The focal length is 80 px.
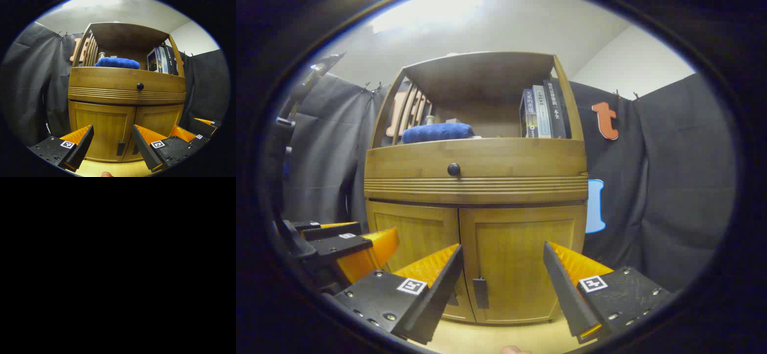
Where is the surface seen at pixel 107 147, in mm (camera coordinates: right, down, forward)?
(-45, 327, 278)

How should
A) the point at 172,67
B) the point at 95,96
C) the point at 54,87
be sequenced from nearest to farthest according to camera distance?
the point at 95,96, the point at 172,67, the point at 54,87

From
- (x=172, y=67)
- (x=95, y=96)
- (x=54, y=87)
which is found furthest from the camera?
(x=54, y=87)

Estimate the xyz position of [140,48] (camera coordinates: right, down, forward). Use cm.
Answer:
(20.6, -41.0, 59.9)

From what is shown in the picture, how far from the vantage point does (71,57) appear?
606 mm

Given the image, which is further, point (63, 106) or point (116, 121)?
point (63, 106)

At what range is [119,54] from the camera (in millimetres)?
635

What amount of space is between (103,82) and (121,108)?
122mm

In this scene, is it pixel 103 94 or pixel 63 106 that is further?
pixel 63 106

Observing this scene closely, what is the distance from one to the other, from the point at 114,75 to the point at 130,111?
0.525 feet

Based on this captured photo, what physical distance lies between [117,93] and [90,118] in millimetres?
155

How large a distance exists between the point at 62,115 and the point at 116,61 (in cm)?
69.1

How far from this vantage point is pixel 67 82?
57.9cm

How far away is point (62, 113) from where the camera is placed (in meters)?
0.553

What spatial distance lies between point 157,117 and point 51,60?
2.963ft

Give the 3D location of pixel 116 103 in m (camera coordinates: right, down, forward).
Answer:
(-0.007, 0.057, 0.265)

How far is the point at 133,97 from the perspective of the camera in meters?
0.268

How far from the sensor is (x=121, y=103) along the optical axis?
26.6 cm

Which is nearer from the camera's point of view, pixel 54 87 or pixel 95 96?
pixel 95 96

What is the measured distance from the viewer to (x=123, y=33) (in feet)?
1.400

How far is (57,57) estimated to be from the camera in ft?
1.790

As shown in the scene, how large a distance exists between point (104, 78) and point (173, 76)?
0.291 m

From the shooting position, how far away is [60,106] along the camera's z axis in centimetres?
53.7
